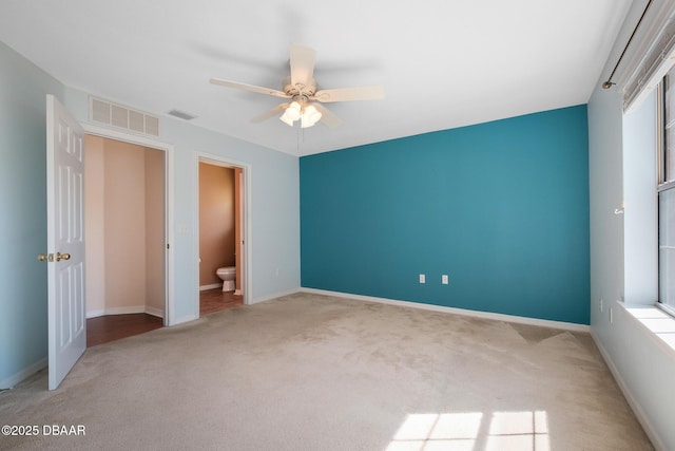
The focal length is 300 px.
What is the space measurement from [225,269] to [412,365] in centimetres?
402

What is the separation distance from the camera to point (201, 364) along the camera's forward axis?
2.43 metres

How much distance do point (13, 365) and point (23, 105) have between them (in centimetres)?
191

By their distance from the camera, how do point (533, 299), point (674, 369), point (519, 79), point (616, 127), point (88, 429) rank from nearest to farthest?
1. point (674, 369)
2. point (88, 429)
3. point (616, 127)
4. point (519, 79)
5. point (533, 299)

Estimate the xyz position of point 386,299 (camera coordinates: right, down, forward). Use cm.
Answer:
(72, 108, 444)

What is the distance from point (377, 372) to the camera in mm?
2303

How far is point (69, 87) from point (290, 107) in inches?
84.4

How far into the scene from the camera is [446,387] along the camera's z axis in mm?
2086

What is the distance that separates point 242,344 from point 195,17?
2.61 meters

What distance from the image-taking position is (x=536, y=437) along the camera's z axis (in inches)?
61.8

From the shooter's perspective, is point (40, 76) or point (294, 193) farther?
point (294, 193)

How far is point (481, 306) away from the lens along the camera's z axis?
3715mm

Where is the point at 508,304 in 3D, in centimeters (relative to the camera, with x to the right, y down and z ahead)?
(201, 93, 355)

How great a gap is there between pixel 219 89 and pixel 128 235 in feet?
8.65

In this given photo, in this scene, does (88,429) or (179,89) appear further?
(179,89)

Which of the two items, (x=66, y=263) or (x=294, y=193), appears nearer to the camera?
(x=66, y=263)

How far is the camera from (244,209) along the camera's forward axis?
4.46 meters

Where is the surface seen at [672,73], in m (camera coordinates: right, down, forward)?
(1.92, -0.87, 1.74)

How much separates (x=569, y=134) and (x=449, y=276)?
203 cm

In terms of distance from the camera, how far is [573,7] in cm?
176

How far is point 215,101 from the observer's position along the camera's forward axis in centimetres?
307

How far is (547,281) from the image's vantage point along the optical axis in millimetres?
3314

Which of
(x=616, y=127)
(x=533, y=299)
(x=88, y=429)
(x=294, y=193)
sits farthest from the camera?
(x=294, y=193)
